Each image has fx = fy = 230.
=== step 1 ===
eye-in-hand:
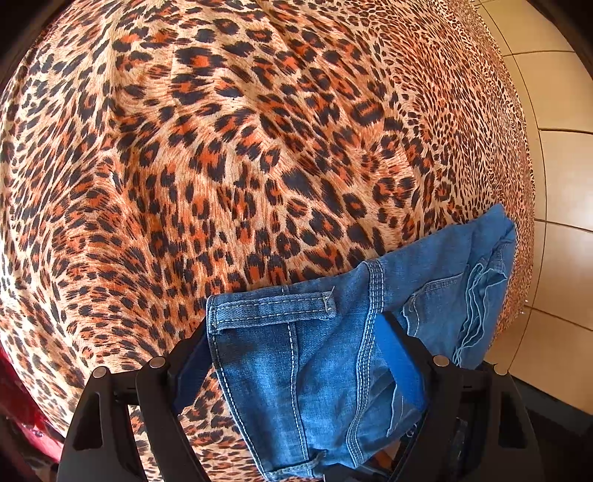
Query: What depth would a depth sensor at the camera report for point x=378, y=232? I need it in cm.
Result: 17.2 cm
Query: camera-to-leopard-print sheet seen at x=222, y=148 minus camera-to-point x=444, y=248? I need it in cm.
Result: -6.3 cm
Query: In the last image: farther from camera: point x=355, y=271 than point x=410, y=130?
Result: No
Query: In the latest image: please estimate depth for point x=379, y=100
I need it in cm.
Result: 15.5 cm
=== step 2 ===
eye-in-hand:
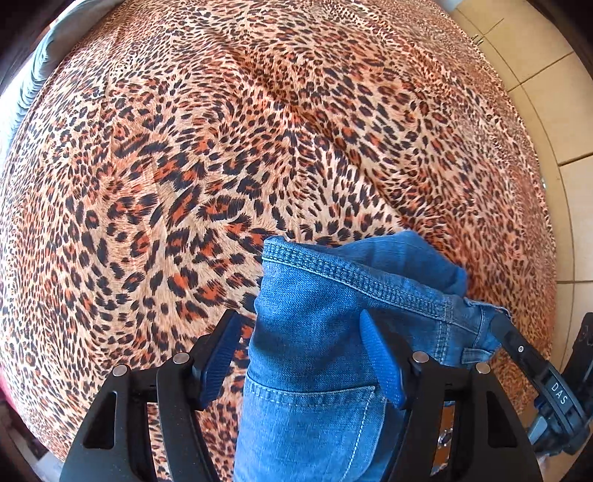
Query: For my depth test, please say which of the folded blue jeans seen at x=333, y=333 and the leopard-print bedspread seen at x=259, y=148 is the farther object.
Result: The leopard-print bedspread
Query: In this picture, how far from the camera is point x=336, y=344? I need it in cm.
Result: 10.7 cm
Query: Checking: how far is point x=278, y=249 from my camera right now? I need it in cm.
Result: 10.7 cm
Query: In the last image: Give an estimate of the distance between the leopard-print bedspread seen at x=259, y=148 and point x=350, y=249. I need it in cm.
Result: 9.9 cm
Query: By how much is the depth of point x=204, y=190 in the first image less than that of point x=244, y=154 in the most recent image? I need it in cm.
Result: 3.3 cm
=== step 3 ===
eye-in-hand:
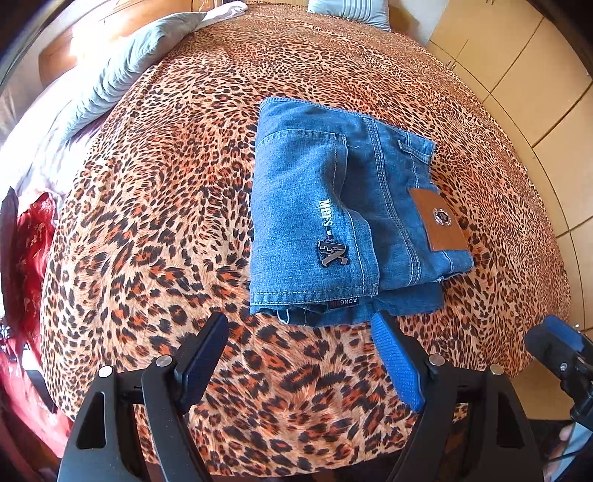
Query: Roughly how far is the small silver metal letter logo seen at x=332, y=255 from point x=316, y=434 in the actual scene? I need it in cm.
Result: 19.3 cm
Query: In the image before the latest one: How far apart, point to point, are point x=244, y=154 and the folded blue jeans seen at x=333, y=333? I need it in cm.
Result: 13.3 cm
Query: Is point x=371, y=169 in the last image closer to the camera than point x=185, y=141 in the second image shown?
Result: No
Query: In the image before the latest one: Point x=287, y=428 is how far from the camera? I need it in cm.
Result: 9.0 cm
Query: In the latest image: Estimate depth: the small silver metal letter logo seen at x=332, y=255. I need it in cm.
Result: 15.8 cm
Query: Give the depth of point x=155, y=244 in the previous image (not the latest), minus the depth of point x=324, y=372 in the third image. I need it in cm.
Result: -7.8 cm
